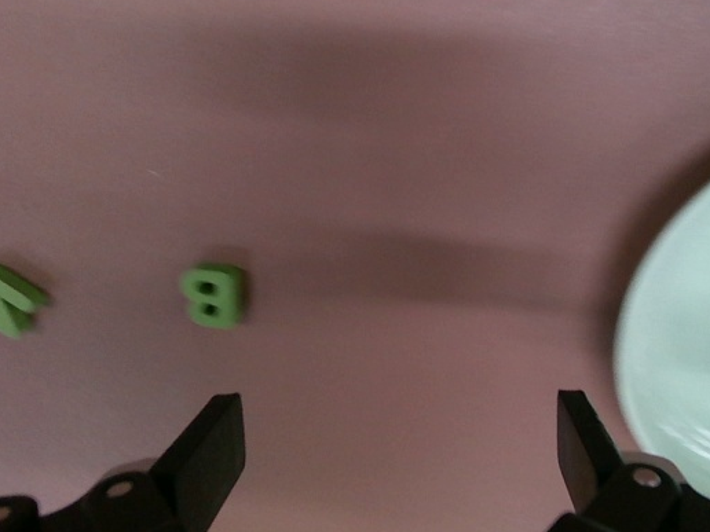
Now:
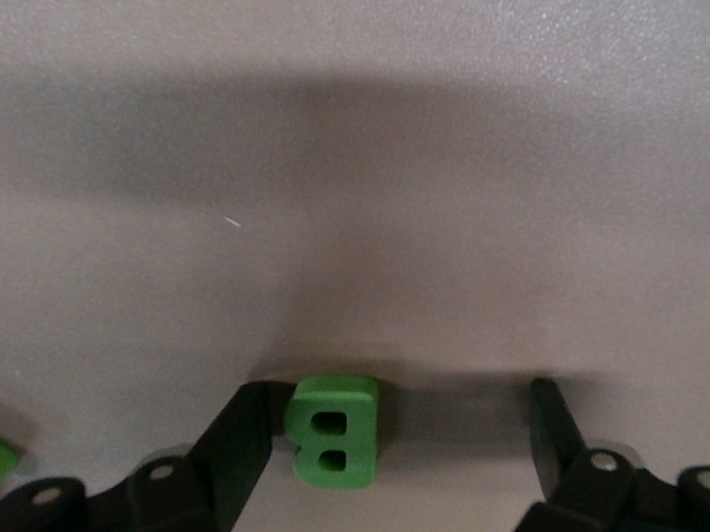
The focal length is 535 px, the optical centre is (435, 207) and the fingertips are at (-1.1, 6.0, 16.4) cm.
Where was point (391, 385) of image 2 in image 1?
[247, 270]
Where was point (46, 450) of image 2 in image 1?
[63, 295]
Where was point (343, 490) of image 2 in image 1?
[219, 328]
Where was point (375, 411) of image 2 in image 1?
[238, 283]
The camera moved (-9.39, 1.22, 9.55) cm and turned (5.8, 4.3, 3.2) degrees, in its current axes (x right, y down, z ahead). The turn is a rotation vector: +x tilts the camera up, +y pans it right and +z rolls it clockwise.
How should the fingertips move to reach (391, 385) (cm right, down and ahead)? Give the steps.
In image 1: (247, 270)
Lens distortion: small
With the camera's turn undone = (247, 270) rotated by (-5.8, -4.3, -3.2) degrees = (202, 341)
Parallax in x = 202 − 391 = -189 px
Pixels from centre = 202 − 435 = -233 px
Depth = (focal length × move right − pixels from centre × move ahead) / parallax = (535 × (-9.39) − (-233) × 9.55) / (-189) = (-5023.65 − (-2225.15)) / (-189) = -2798.5 / (-189) = 14.8 cm
Right of the camera = (x − centre x) × depth / focal length = (391 − 435) × 14.8 / 535 = -1.2 cm
Down from the camera = (y − centre y) × depth / focal length = (385 − 207) × 14.8 / 535 = 4.9 cm
From the fingertips = (right, down, depth) − fingertips = (-1.2, 4.9, 14.8) − (-1.1, 6.0, 16.4) = (-0.1, -1.1, -1.6) cm
Would the fingertips close on that exact spot? maybe
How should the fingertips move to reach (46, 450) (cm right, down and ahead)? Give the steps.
In image 1: (63, 295)
Lens distortion: small
With the camera's turn undone = (63, 295) rotated by (-5.8, -4.3, -3.2) degrees = (-3, 383)
Parallax in y = 383 − 450 = -67 px
Pixels from centre = 383 − 207 = 176 px
Depth = (focal length × move down − pixels from centre × move ahead) / parallax = (535 × 1.22 − 176 × 9.55) / (-67) = (652.7 − 1680.8) / (-67) = -1028.1 / (-67) = 15.3 cm
Right of the camera ≈ -11.3 cm
Down from the camera ≈ 7.1 cm
From the fingertips = (right, down, depth) − fingertips = (-11.3, 7.1, 15.3) − (-1.1, 6.0, 16.4) = (-10.2, 1.1, -1.1) cm
Would the fingertips close on that exact spot? no
